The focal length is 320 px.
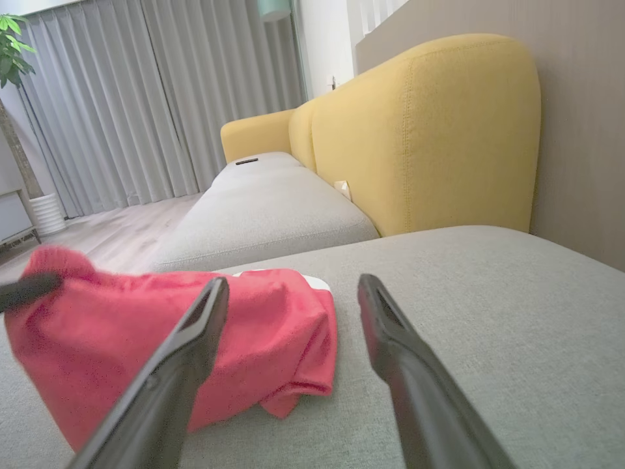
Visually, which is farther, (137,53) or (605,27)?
(137,53)

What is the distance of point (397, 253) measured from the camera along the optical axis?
18.42 inches

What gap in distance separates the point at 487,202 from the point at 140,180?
3.933 meters

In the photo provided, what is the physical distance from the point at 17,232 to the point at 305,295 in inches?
128.51

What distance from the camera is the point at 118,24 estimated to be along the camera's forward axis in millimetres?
3275

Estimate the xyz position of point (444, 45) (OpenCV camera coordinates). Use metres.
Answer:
(0.245, -0.352, 0.638)

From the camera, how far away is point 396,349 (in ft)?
0.255

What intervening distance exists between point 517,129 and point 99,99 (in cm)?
410.2

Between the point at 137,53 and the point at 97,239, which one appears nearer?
the point at 97,239

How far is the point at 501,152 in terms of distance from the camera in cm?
67.3

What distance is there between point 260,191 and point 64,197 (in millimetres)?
3800

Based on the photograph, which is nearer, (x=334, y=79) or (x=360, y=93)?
(x=360, y=93)

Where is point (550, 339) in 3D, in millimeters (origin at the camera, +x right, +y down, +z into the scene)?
(199, 88, 271)

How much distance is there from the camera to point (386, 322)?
0.085 metres

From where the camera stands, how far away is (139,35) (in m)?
3.339

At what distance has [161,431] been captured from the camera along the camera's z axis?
58 mm

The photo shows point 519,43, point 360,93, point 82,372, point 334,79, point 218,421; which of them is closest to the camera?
point 82,372

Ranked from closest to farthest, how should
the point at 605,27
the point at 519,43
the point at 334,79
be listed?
the point at 605,27 → the point at 519,43 → the point at 334,79

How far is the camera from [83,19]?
126.05 inches

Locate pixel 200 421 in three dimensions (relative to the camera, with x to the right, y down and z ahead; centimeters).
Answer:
(-8.0, 13.4, 21.4)

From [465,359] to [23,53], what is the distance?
4.255 m

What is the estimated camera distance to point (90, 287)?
0.673 ft

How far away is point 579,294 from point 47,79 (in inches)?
182.47
